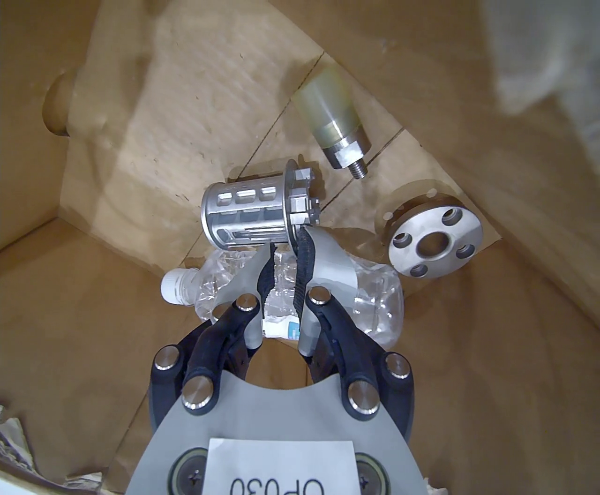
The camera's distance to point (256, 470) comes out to 7 cm.
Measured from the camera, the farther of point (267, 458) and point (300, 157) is point (300, 157).
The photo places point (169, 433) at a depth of 8 cm.
